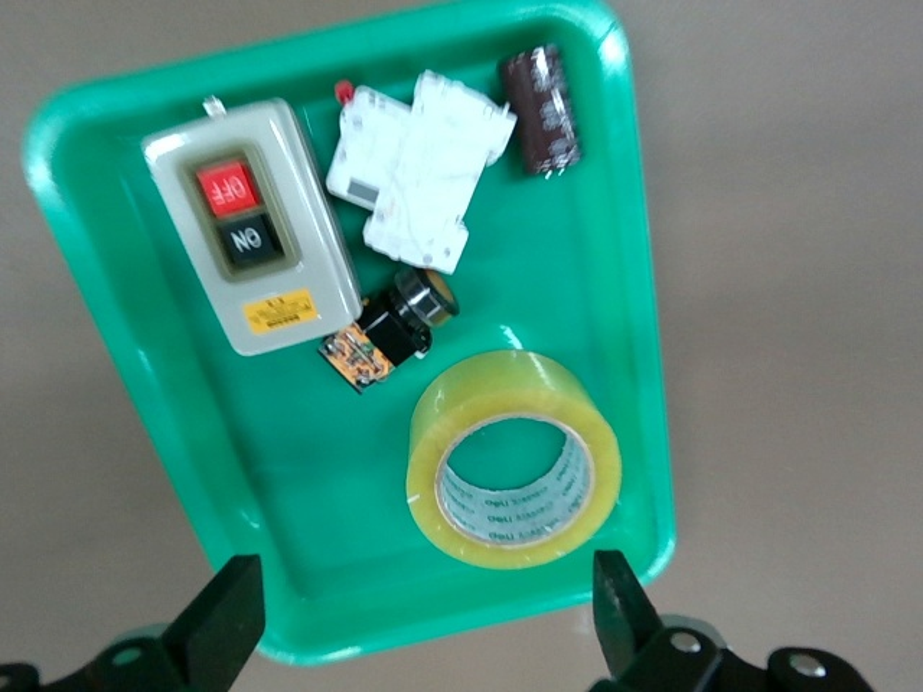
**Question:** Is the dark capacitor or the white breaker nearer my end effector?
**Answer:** The white breaker

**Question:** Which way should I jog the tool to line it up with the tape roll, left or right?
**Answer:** Right

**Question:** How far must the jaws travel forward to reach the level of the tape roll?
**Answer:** 0.173m

